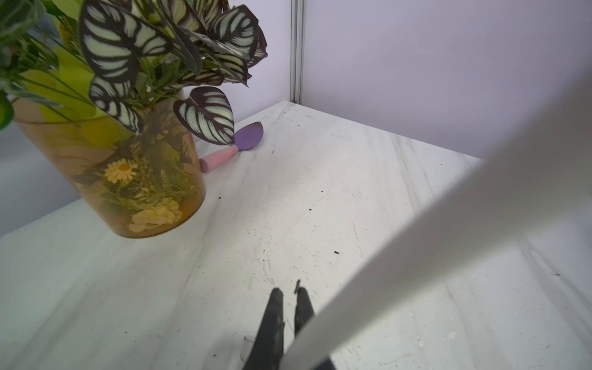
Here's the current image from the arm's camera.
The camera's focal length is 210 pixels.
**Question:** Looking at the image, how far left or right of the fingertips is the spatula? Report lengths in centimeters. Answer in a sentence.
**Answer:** It's 10.1 centimeters to the left.

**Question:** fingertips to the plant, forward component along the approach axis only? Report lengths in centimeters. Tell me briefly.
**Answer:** 9.7 centimeters more.

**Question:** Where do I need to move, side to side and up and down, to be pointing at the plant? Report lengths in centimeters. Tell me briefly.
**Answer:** About 10.8 centimeters to the left and 10.0 centimeters up.

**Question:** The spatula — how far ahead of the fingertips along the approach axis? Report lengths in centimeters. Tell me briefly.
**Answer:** 42.0 centimeters along the approach axis.

